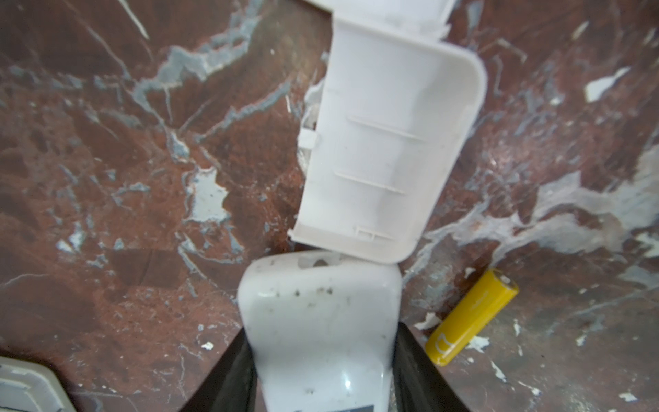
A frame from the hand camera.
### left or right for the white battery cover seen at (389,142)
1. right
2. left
1.

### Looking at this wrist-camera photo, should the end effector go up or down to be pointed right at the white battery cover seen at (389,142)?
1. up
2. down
1.

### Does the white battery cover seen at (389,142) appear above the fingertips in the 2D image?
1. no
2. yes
2.

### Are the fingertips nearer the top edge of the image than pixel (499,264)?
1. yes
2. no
2.

